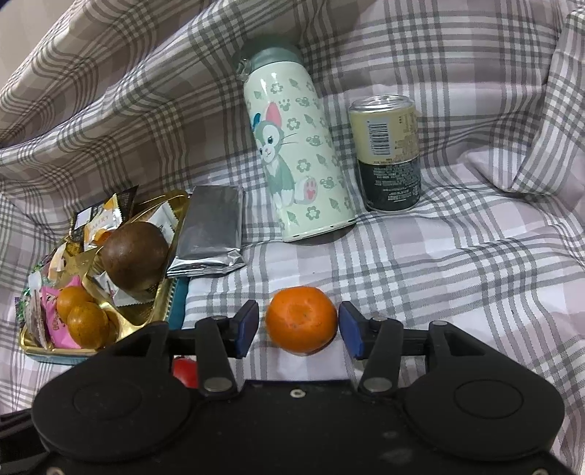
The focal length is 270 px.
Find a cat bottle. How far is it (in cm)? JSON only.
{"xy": [303, 174], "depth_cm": 19.9}
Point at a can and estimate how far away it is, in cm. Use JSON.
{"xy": [382, 121], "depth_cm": 18.3}
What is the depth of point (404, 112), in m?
0.179
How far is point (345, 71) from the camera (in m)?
0.219
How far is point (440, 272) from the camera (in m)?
0.165
